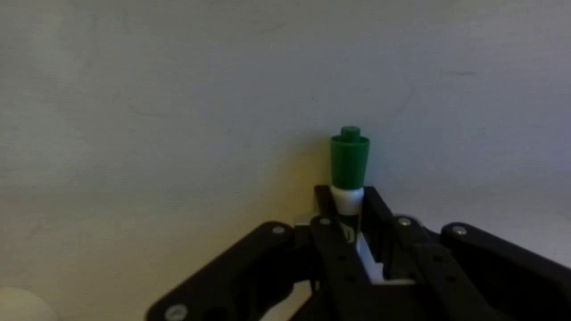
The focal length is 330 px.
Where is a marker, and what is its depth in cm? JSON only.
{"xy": [349, 144], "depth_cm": 14.5}
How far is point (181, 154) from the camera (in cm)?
17.5
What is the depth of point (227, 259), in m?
0.103
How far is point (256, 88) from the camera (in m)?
0.161
